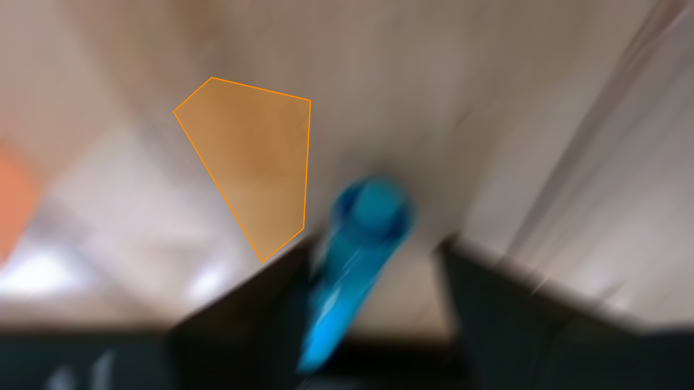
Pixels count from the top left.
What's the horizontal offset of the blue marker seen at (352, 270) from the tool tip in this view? left by 0.9 cm
